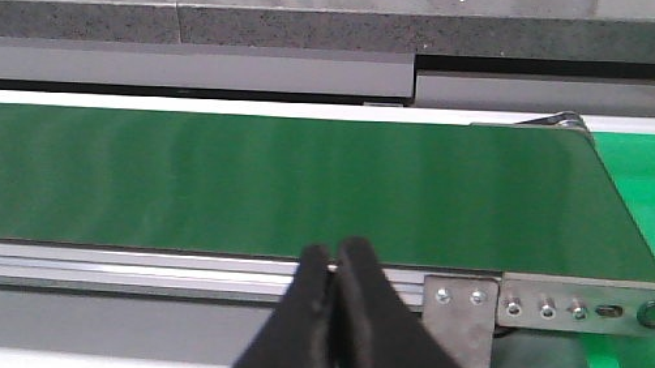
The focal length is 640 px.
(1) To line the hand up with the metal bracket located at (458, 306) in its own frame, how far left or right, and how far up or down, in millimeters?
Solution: right by 57mm and down by 119mm
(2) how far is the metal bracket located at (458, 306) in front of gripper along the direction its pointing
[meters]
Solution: 0.155m
